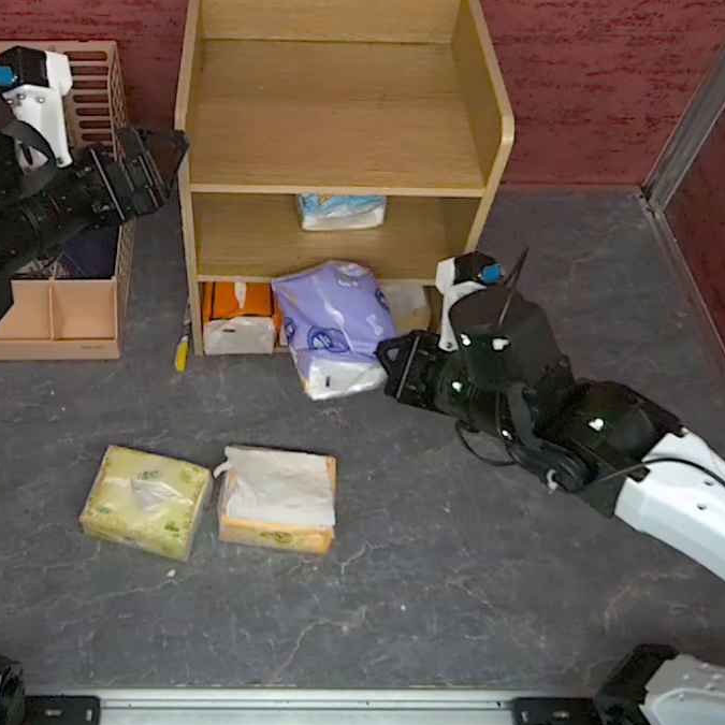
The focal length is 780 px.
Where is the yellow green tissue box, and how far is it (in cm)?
(130, 492), 85.6 cm
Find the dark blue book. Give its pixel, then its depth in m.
(98, 261), 1.041 m
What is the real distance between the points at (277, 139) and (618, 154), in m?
0.675
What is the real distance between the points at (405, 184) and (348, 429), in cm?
34.1
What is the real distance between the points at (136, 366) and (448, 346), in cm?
48.0
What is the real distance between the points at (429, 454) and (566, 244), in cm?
42.6
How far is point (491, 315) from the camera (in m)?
0.578
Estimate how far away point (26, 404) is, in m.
0.991
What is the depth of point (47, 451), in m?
0.950
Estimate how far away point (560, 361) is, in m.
0.580
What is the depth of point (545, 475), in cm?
54.0
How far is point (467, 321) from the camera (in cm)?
58.2
